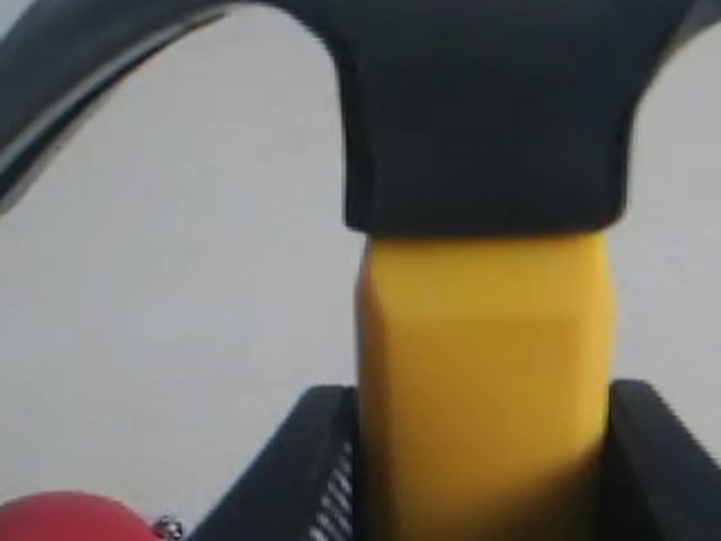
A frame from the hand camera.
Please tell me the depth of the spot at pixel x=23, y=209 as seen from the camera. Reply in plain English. About 0.546 metres from the camera.
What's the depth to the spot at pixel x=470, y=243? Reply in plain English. 0.096 metres.
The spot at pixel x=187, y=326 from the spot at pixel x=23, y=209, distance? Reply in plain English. Estimated: 0.113 metres.
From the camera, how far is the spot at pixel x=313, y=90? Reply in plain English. 0.545 metres, roughly.
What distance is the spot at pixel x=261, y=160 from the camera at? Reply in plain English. It's about 0.530 metres away.
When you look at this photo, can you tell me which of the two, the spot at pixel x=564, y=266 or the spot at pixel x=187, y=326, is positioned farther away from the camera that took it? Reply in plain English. That would be the spot at pixel x=187, y=326.
